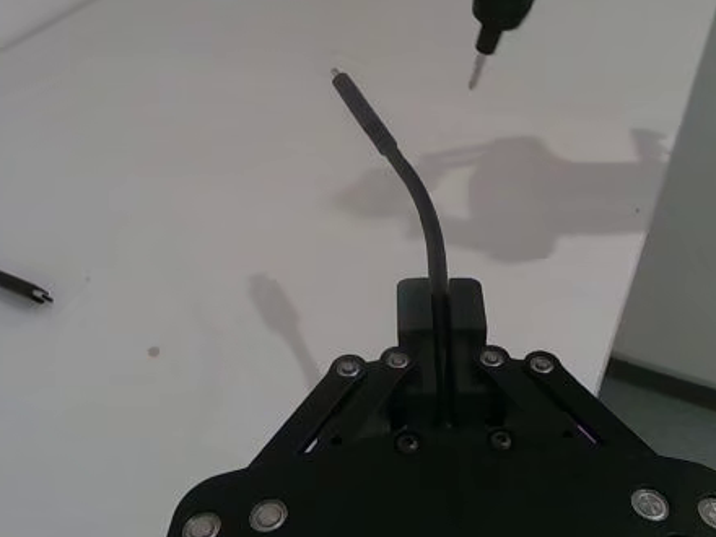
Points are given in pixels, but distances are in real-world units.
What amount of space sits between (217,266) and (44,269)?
0.092 m

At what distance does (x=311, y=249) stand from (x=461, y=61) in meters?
0.182

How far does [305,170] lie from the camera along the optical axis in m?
0.355

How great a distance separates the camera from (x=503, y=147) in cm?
33.7

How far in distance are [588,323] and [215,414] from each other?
14.8 centimetres

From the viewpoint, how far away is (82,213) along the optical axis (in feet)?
1.189

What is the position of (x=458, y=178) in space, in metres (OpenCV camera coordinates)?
(0.052, -0.046, 0.325)

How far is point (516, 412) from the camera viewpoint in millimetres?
127

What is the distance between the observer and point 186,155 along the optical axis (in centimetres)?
38.8

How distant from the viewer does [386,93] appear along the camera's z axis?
0.396 meters

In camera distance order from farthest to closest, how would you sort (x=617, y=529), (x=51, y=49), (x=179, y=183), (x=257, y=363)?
(x=51, y=49), (x=179, y=183), (x=257, y=363), (x=617, y=529)

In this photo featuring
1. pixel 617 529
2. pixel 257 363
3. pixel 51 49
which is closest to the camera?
pixel 617 529

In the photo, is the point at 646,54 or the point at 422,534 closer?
the point at 422,534

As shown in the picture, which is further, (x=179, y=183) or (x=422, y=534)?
(x=179, y=183)

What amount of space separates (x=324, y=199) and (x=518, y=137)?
0.110 metres

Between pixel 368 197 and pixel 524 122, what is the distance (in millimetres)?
101

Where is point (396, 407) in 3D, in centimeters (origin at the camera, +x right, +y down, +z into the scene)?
(0.9, 3.0, 14.0)

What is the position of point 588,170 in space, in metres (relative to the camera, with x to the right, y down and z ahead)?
(0.116, -0.050, 0.312)

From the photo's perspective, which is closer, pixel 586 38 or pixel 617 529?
pixel 617 529

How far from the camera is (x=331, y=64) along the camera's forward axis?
0.435 metres

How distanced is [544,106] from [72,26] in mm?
411

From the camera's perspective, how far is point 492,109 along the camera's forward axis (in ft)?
1.188

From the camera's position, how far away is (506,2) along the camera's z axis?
213 mm
